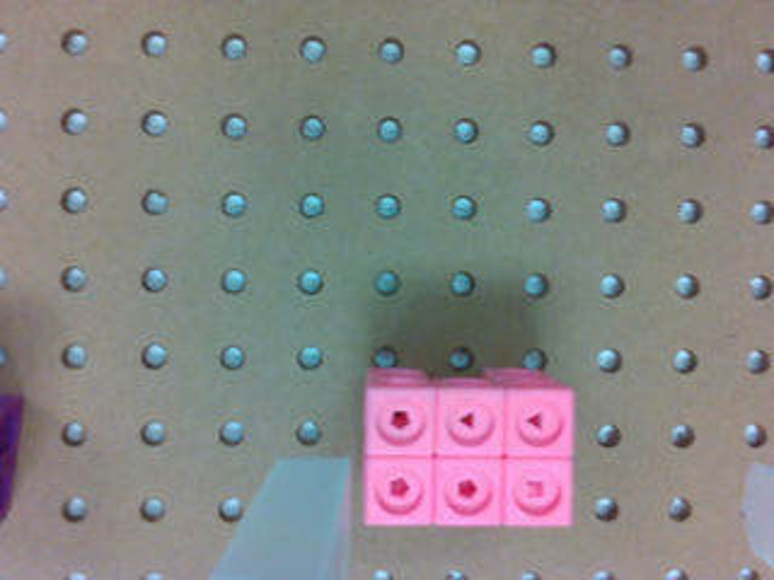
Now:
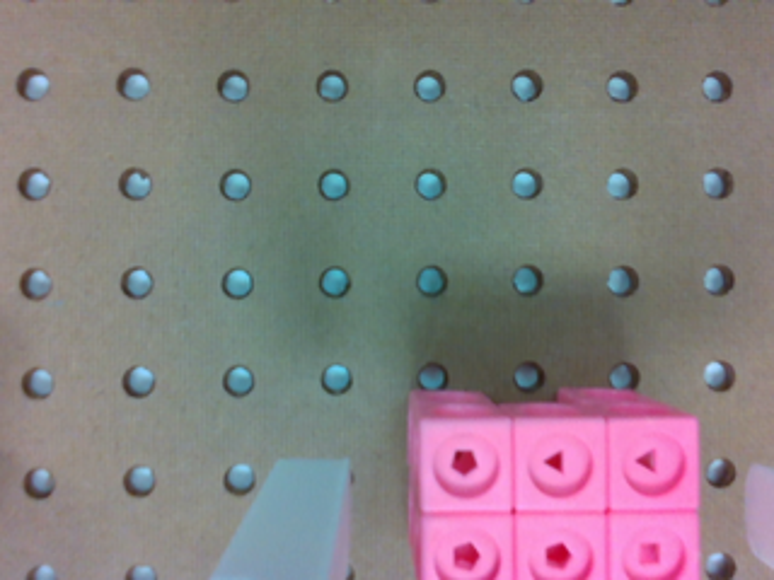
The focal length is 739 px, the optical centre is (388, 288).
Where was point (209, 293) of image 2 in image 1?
[210, 289]
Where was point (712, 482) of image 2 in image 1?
[602, 443]
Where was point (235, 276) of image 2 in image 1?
[232, 276]
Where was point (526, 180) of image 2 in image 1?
[464, 204]
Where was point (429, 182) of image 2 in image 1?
[387, 204]
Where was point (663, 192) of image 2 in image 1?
[571, 216]
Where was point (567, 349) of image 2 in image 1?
[492, 338]
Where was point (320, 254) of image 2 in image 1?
[299, 260]
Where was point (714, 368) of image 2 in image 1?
[607, 354]
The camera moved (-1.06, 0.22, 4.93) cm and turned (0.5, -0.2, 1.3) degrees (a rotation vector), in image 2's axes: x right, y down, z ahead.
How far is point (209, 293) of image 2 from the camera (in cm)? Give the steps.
In image 1: (210, 289)
Lens distortion: small
With the camera's turn undone = (210, 289) rotated by (-0.5, 0.2, -1.3) degrees = (213, 299)
Parallax in y = 299 - 293 = 6 px, too small to triangulate
Depth ~ 18.2 cm
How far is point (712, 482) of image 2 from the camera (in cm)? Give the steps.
In image 1: (602, 443)
Lens distortion: small
With the camera's turn undone = (602, 443) rotated by (-0.5, 0.2, -1.3) degrees = (609, 445)
Parallax in x = 609 - 712 = -103 px
Pixels from centre = 609 - 388 = 221 px
Depth = (focal length * move right - pixels from centre * move ahead) / parallax = (739 * (-1.06) - 221 * 4.93) / (-103) = (-783.34 - 1089.53) / (-103) = -1872.87 / (-103) = 18.2 cm
